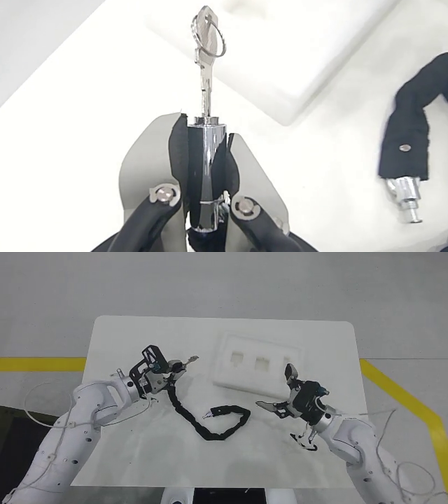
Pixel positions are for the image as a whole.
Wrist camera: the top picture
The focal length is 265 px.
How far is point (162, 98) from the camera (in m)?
0.260
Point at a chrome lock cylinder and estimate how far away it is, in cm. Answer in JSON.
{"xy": [205, 153], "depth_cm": 11.1}
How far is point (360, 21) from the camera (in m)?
0.229
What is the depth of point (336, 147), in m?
0.227
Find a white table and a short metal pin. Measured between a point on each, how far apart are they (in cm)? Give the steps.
White table: pixel (7, 174), depth ≈ 24.3 cm
Short metal pin: pixel (406, 200), depth ≈ 19.6 cm
Offset in the image plane ≈ 34.2 cm
Depth offset = 24.3 - 19.6 = 4.7 cm
Straight-line distance = √(offset in the image plane² + depth offset²) = √(34.2² + 4.7²) = 34.5 cm
